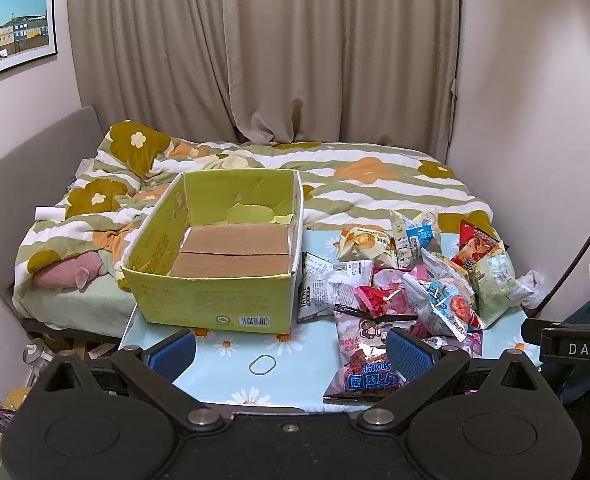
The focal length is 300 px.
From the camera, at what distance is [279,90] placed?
4.628 ft

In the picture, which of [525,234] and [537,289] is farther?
[525,234]

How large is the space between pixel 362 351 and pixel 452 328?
0.375 ft

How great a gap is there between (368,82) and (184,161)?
41.57 inches

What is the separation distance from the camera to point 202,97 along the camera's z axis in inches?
57.31

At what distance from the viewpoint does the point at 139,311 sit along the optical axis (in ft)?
1.37

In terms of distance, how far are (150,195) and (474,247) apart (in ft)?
3.85

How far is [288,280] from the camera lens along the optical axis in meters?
0.36

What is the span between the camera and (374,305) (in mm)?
413

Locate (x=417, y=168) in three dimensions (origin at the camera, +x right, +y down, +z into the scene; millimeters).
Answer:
(587, -353, 1309)

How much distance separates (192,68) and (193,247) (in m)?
1.26

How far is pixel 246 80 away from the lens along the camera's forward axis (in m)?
1.35

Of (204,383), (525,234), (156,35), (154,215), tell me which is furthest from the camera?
(156,35)

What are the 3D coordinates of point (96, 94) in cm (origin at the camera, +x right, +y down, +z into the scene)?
(-116.9, -90.3, 131.8)

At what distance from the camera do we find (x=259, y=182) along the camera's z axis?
60.9cm

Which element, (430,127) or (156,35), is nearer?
(156,35)

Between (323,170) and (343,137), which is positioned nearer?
(323,170)

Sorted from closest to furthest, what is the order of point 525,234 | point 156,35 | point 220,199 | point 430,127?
point 220,199, point 525,234, point 156,35, point 430,127

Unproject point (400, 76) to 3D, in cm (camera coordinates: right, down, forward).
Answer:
(57.7, -90.7, 137.6)

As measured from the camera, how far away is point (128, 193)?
1.12 m

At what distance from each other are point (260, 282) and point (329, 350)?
0.15 meters

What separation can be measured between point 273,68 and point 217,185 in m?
1.06

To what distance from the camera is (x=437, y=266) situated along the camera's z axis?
1.449ft
